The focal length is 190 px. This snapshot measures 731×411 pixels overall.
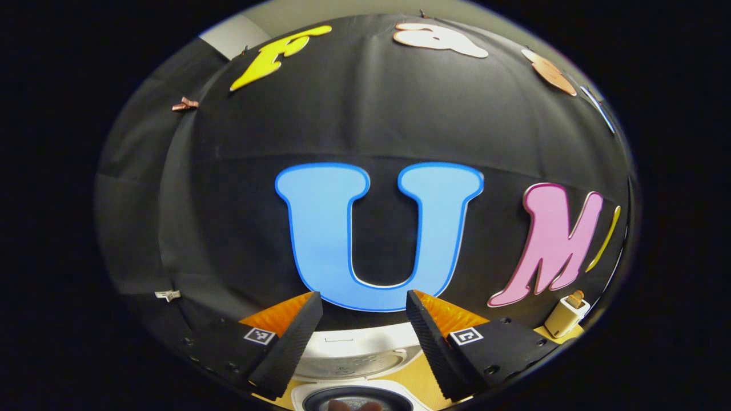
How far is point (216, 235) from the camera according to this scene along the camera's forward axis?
370mm

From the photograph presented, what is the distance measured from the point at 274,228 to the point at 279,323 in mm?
264

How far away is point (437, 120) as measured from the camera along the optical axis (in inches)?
9.44

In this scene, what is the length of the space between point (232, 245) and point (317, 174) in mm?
313

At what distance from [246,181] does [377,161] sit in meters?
0.269

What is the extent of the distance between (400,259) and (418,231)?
6.0cm

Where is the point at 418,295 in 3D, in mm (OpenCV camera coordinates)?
(44, 79, 127)

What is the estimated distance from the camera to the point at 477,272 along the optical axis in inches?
10.15

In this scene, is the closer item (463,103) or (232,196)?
(463,103)

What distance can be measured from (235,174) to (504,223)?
53.3 cm

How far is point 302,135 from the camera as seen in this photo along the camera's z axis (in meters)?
0.283

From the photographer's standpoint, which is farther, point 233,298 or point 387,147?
point 233,298

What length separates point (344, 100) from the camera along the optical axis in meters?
0.264

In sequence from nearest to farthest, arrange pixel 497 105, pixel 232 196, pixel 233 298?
pixel 497 105 < pixel 232 196 < pixel 233 298

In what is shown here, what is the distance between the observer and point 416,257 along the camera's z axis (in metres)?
0.274

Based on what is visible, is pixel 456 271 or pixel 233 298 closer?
pixel 456 271

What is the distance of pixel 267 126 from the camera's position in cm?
29.6

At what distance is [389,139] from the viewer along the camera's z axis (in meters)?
0.258

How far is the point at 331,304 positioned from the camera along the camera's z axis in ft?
1.077

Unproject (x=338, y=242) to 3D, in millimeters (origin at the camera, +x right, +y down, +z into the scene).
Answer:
(-41, 62, 292)

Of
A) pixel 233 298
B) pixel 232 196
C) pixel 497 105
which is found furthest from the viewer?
pixel 233 298

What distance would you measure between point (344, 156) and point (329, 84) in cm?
18.0

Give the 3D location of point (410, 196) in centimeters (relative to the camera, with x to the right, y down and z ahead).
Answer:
(6.9, -2.1, 26.0)
